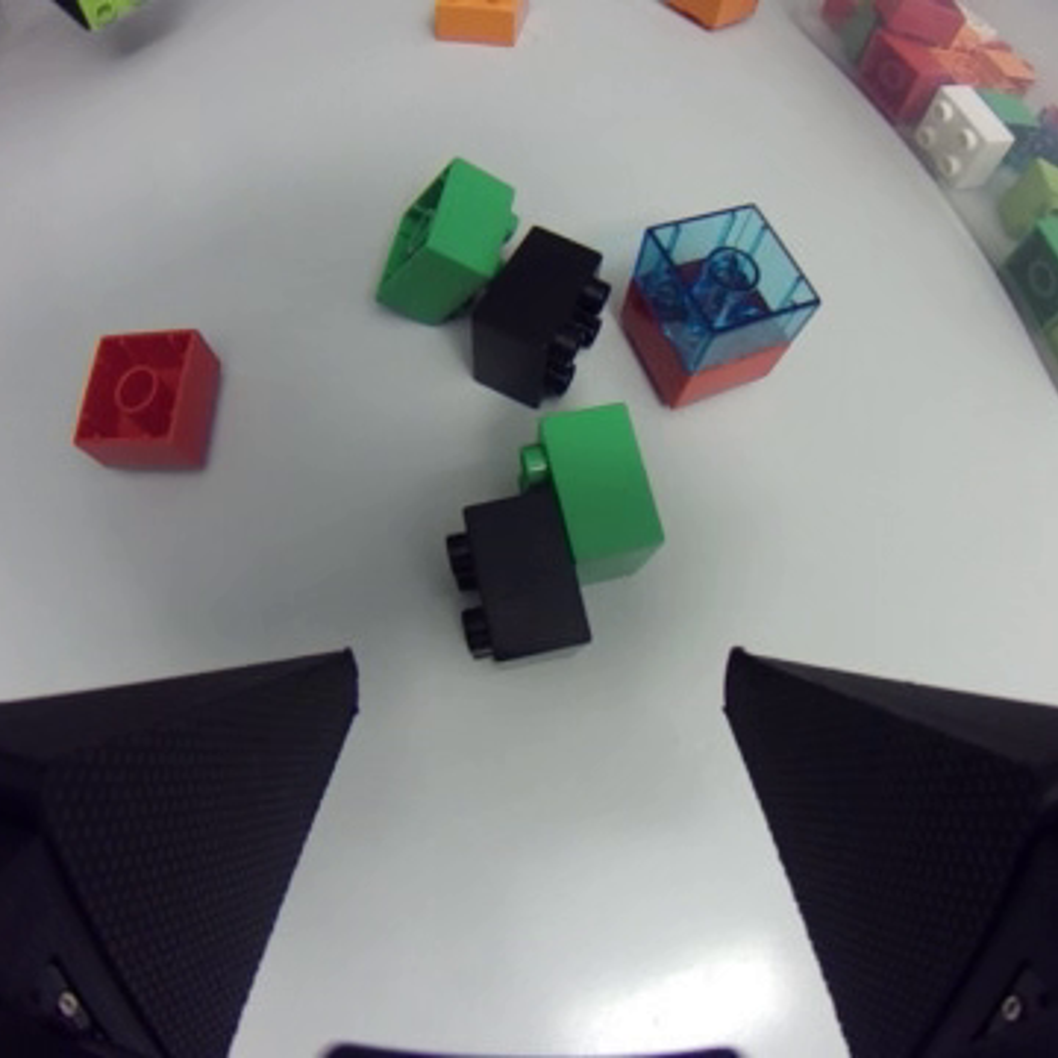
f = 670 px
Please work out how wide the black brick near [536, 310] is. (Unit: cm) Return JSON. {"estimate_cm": 2.7}
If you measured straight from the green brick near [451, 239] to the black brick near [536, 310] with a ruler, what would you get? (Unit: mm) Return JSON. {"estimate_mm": 28}
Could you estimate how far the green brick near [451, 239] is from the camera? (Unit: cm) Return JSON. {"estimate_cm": 15.0}
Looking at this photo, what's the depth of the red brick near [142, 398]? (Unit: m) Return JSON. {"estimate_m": 0.152}
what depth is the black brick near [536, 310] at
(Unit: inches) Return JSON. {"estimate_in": 5.8}
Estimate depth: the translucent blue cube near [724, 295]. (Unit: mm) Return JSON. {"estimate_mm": 144}
